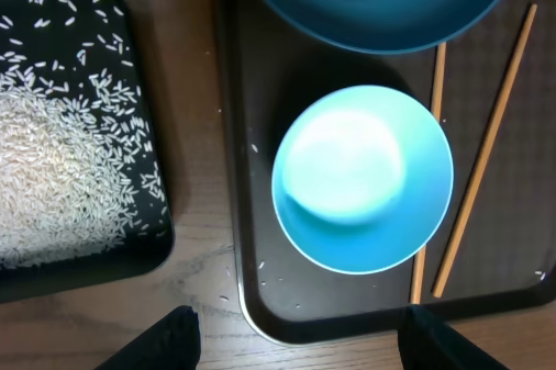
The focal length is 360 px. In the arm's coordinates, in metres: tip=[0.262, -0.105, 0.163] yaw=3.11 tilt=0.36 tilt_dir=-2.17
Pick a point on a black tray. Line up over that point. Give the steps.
Black tray: at (309, 305)
Going straight down, the gripper lands at: (247, 208)
Gap right in the image: about 0.048 m
Gap up in the image: about -0.081 m
Image right, in the arm's axes = (cos(yaw), sin(yaw)) = (cos(3.11), sin(3.11)) = (-1.000, 0.032)
Image up, in the arm's axes = (-sin(yaw), cos(yaw)) = (-0.032, -1.000)
Move = gap right * image right + gap up * image up = 0.048 * (-1.000, 0.032) + (-0.081) * (-0.032, -1.000) = (-0.045, 0.083) m
Goal = tip + move = (0.262, -0.105) + (-0.045, 0.083) = (0.217, -0.022) m
Length of the move = sqrt((-0.045)^2 + 0.083^2) = 0.094 m
Lined up to begin with (within 0.02 m)? 0.094 >= 0.02, so no
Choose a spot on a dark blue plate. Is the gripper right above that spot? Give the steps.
Dark blue plate: at (375, 26)
Going straight down, the gripper lands at: (247, 208)
Gap right in the image: about 0.084 m
Gap up in the image: about 0.126 m
Image right, in the arm's axes = (cos(yaw), sin(yaw)) = (cos(3.11), sin(3.11)) = (-1.000, 0.032)
Image up, in the arm's axes = (-sin(yaw), cos(yaw)) = (-0.032, -1.000)
Move = gap right * image right + gap up * image up = 0.084 * (-1.000, 0.032) + 0.126 * (-0.032, -1.000) = (-0.088, -0.123) m
Goal = tip + move = (0.262, -0.105) + (-0.088, -0.123) = (0.174, -0.228) m
Length of the move = sqrt((-0.088)^2 + (-0.123)^2) = 0.151 m
Lined up (within 0.02 m)? 0.151 >= 0.02, so no
